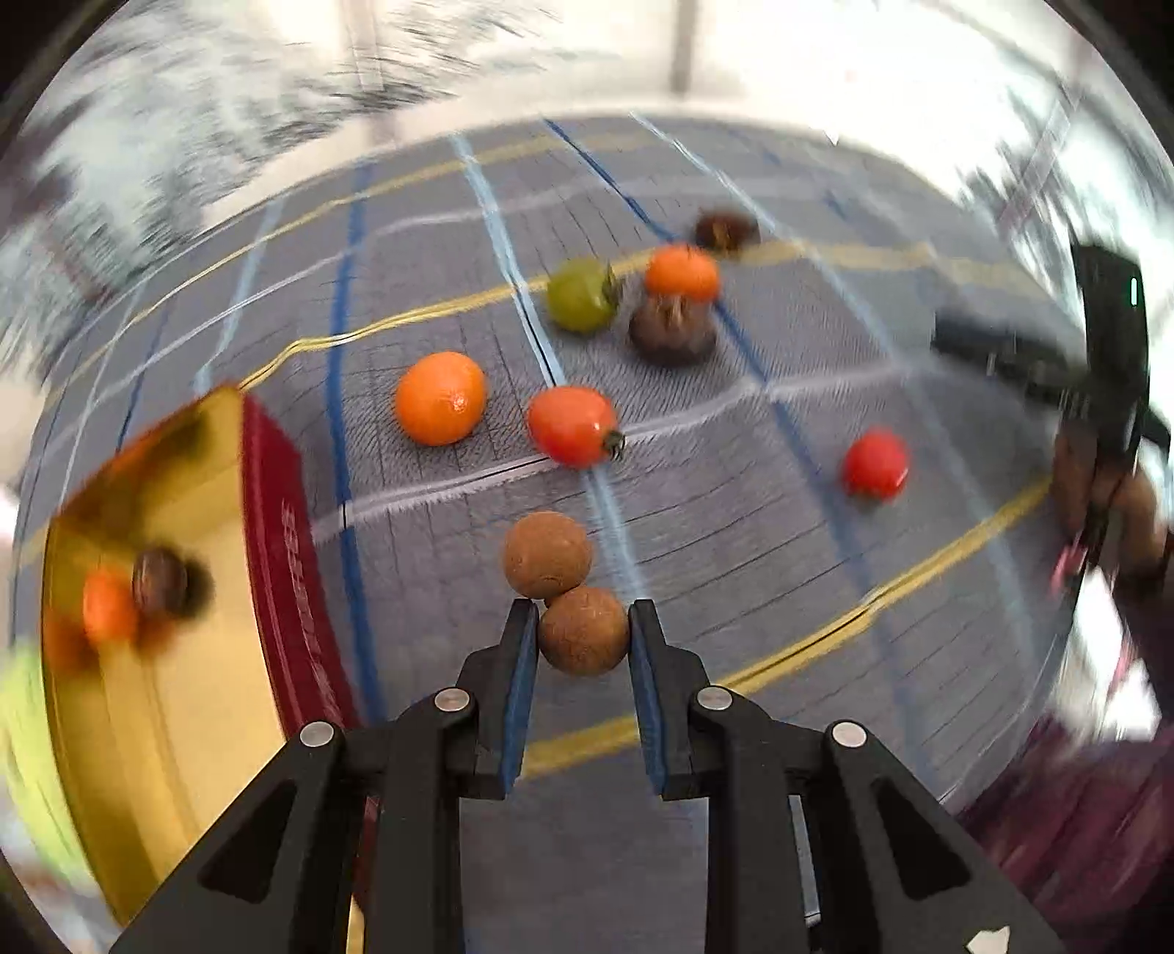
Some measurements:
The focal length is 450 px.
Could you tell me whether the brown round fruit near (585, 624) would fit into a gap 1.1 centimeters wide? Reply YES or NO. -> NO.
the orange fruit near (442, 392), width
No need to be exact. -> 4 centimeters.
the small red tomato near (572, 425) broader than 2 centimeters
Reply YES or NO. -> YES.
